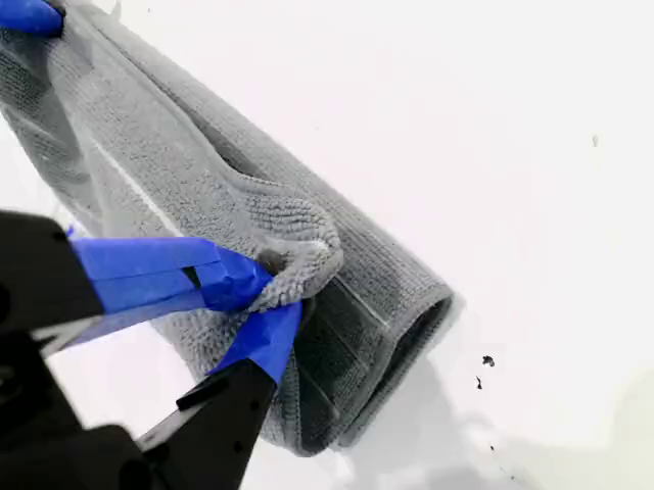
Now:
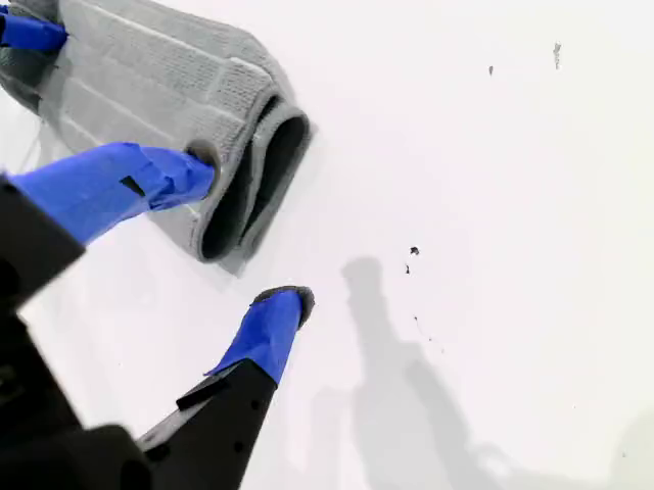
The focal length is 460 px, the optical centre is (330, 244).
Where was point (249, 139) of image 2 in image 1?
moved
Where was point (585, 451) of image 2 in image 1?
out of view
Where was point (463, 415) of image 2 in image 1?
out of view
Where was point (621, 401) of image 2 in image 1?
out of view
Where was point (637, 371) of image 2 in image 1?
out of view
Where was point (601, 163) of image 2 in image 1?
out of view
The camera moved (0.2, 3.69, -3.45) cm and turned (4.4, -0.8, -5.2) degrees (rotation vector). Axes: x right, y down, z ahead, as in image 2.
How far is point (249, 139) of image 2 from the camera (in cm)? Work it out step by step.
Match in image 1: it moved, so can't triangulate
Depth by eye ≈ 18.8 cm
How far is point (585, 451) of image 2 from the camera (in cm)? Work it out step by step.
Match in image 1: out of view, so can't triangulate
Depth by eye ≈ 15.8 cm
